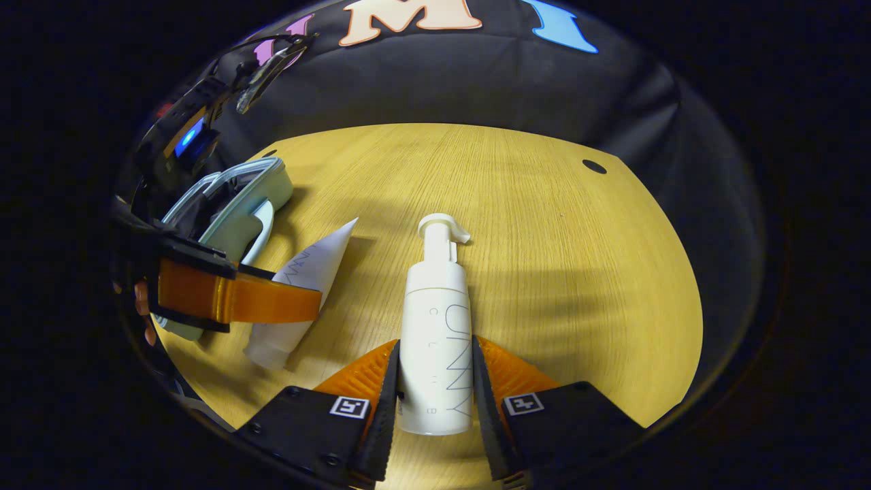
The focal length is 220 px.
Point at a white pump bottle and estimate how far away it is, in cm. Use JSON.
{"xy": [435, 340], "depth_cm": 11.6}
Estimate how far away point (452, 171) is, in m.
0.325
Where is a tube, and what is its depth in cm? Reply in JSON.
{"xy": [320, 263], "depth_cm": 16.3}
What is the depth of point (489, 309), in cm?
16.9
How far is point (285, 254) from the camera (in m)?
0.222
